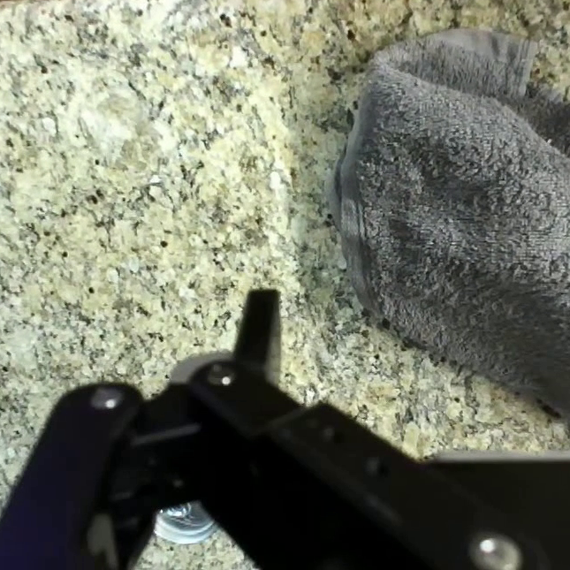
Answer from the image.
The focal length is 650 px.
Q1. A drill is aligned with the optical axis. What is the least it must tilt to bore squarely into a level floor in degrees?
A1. 25°

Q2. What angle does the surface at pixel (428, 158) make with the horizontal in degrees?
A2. 32°

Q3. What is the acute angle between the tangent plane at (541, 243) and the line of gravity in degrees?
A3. 65°

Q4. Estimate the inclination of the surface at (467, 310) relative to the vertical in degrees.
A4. 49°

